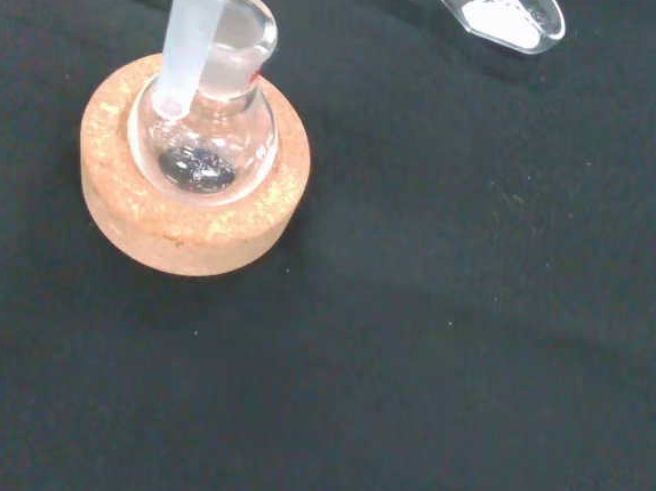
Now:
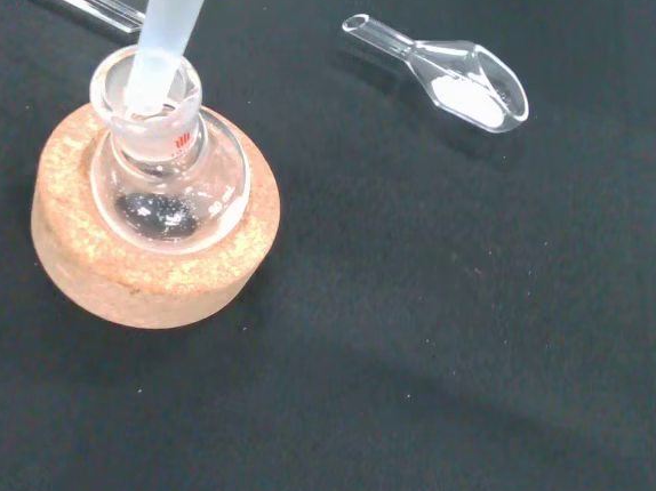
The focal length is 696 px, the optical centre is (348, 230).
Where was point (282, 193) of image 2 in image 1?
[312, 138]
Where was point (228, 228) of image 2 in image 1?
[260, 178]
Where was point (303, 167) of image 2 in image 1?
[335, 109]
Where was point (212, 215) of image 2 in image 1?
[244, 166]
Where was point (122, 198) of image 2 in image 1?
[162, 155]
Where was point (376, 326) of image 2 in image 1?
[415, 259]
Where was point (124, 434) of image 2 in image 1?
[184, 372]
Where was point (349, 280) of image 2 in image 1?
[386, 217]
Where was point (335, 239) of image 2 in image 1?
[370, 178]
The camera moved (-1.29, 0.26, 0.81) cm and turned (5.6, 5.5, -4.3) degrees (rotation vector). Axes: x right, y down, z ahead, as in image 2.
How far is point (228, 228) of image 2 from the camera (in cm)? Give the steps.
Match in image 1: (260, 178)
Lens distortion: small
With the camera's turn undone = (260, 178) rotated by (-5.6, -5.5, 4.3) degrees = (193, 237)
Shift in x = 193 - 228 = -35 px
Pixels from centre = 193 - 348 = -155 px
Depth = (focal length × move right - pixels from centre × move ahead) / shift = (696 × (-1.29) - (-155) × 0.81) / (-35) = (-897.84 - (-125.55)) / (-35) = -772.29 / (-35) = 22.1 cm
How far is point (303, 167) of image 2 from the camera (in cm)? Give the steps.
Match in image 1: (335, 109)
Lens distortion: small
With the camera's turn undone = (335, 109) rotated by (-5.6, -5.5, 4.3) degrees = (275, 174)
Shift in x = 275 - 303 = -28 px
Pixels from centre = 275 - 348 = -73 px
Depth = (focal length × move right - pixels from centre × move ahead) / shift = (696 × (-1.29) - (-73) × 0.81) / (-28) = (-897.84 - (-59.13)) / (-28) = -838.71 / (-28) = 30.0 cm
